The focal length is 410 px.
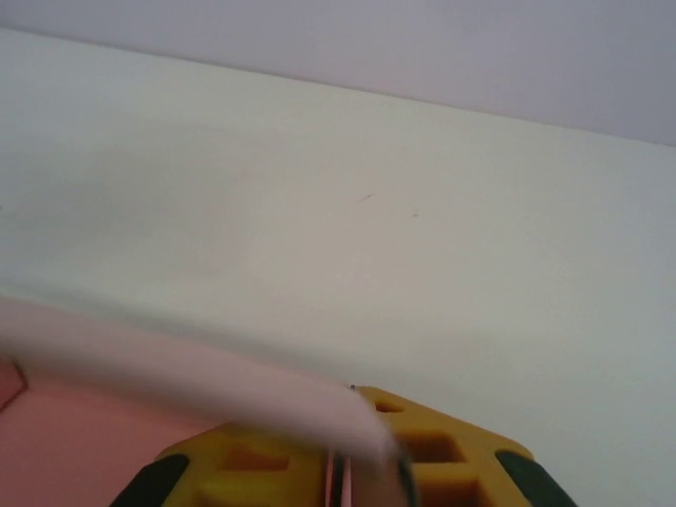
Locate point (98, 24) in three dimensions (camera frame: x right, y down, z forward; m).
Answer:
(-0.300, -0.284, 0.508)

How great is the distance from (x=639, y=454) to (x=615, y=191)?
261mm

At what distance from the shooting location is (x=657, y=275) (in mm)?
285

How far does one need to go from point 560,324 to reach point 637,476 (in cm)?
8.3

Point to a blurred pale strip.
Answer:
(212, 386)

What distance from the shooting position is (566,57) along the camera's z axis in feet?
1.411

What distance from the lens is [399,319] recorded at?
0.229m

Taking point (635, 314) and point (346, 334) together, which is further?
point (635, 314)

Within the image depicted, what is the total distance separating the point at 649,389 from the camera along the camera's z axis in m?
0.213

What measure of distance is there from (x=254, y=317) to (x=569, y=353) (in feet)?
0.567

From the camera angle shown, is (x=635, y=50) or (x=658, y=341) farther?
(x=635, y=50)

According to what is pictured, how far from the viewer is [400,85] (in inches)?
19.04

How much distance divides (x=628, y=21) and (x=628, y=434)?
1.323 feet

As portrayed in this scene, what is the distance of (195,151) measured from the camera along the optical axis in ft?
1.098

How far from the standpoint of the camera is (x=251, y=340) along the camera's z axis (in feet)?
0.680

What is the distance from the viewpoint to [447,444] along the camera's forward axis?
0.071 meters

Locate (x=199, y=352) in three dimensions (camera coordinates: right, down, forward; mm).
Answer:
(-68, 48, 198)

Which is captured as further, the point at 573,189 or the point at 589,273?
the point at 573,189
